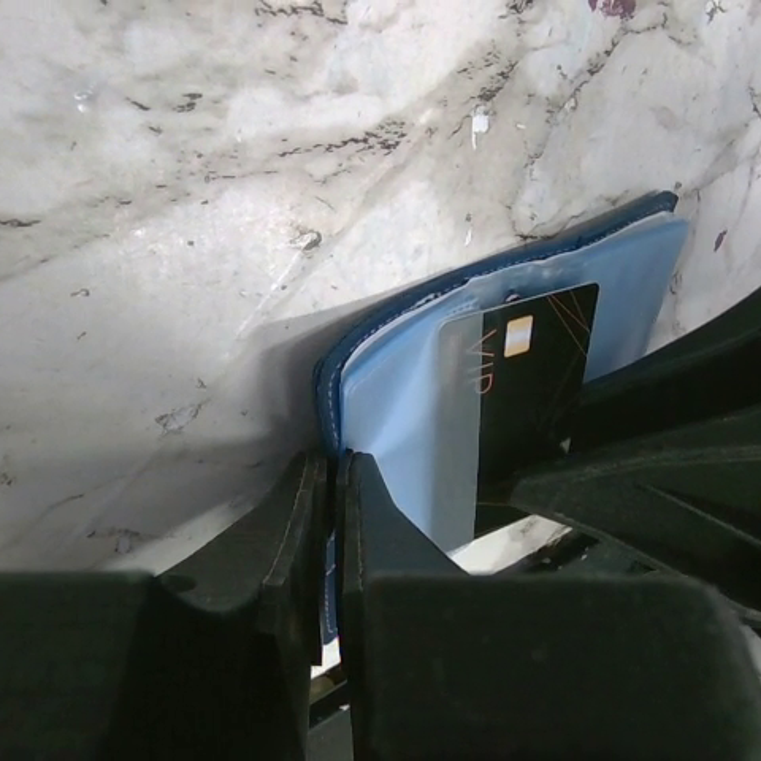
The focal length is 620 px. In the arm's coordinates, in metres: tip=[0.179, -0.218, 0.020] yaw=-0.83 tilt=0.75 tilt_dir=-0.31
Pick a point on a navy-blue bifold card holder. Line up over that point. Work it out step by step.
Navy-blue bifold card holder: pixel (392, 400)
Where the gripper would land: (310, 447)
Offset right in the picture ≈ 0.019 m
Offset up in the picture ≈ 0.011 m
Picture right, in the arm's axes = (cos(yaw), sin(yaw)) = (cos(-0.83), sin(-0.83)) = (0.675, -0.738)
Picture up, in the arm's axes = (-sin(yaw), cos(yaw)) = (0.738, 0.675)
Move = offset right × picture right + offset up × picture up = 0.019 × (0.675, -0.738) + 0.011 × (0.738, 0.675) = (0.021, -0.007) m
Goal = tip + move = (0.179, -0.218) + (0.021, -0.007) = (0.200, -0.225) m
Length of the move = √(0.021² + (-0.007)²) = 0.022 m
Lined up before the move (within 0.02 m)? 0.022 ≥ 0.02, so no
